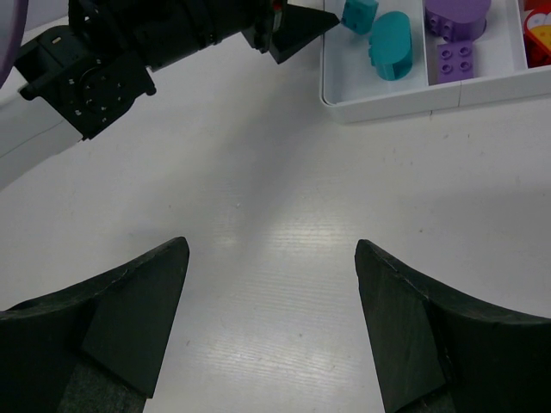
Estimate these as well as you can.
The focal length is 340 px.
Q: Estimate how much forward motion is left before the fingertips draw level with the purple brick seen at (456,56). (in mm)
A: Roughly 244 millimeters.
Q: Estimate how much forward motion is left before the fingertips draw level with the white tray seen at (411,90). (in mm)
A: Roughly 210 millimeters.
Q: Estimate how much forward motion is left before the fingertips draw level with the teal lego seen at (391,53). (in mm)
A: Roughly 258 millimeters.
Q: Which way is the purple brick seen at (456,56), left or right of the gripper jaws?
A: Right.
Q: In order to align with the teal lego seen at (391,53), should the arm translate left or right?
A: Right.
